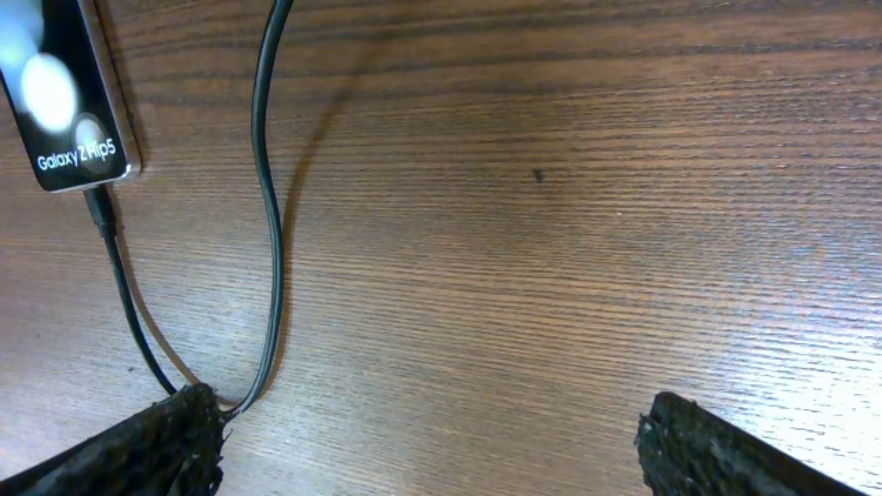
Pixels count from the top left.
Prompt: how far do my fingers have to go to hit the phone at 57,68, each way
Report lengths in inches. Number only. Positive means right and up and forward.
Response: (-6.9, +2.4, +5.7)

